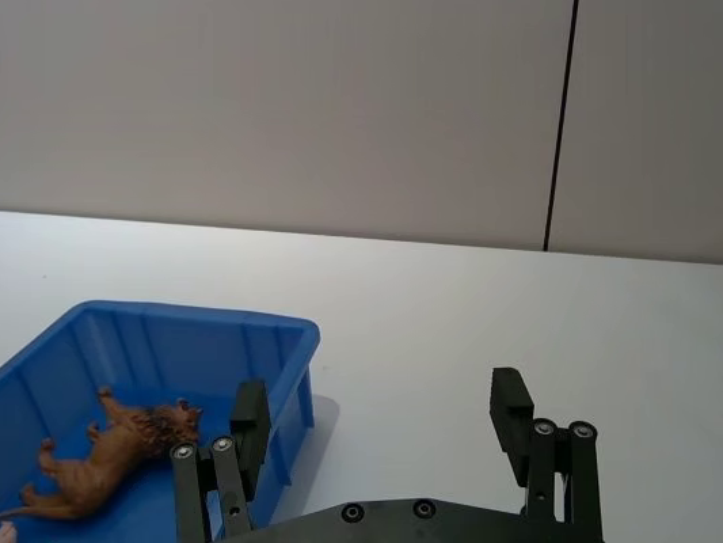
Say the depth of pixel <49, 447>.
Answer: 32.0 centimetres
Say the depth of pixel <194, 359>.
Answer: 37.0 centimetres
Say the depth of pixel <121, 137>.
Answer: 59.6 centimetres
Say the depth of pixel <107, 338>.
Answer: 37.8 centimetres
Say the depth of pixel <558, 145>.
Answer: 49.7 centimetres
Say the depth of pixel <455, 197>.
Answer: 54.2 centimetres
